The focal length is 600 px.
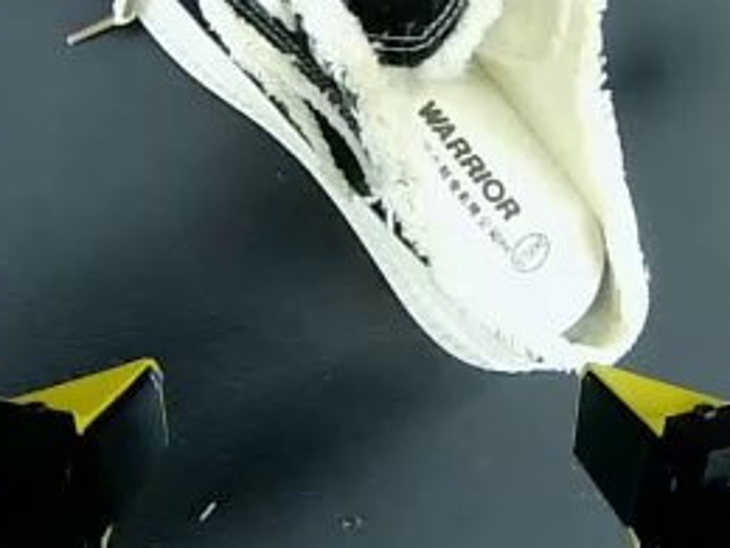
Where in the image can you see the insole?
(515, 240)

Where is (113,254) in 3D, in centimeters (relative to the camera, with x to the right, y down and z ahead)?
(-8.8, -0.4, 19.6)

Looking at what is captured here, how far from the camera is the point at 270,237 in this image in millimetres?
209

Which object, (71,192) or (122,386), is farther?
(71,192)

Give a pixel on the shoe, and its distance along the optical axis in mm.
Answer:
[315,9], 121 mm

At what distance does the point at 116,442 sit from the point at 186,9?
0.149 m

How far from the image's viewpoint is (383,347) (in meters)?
0.217

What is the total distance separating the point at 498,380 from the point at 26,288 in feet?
0.587

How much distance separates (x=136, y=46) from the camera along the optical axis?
199mm

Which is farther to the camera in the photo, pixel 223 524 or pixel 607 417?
pixel 223 524

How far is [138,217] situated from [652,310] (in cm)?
21.8

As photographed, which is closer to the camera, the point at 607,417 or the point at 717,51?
the point at 607,417

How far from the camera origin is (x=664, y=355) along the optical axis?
9.79 inches

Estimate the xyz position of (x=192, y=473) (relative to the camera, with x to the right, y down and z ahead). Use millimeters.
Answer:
(-61, 74, 200)

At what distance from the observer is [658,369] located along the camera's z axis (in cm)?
24.8

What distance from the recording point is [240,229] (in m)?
0.207

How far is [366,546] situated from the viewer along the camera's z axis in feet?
0.700

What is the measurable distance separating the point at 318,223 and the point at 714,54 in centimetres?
23.6

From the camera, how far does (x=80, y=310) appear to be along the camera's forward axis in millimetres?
192
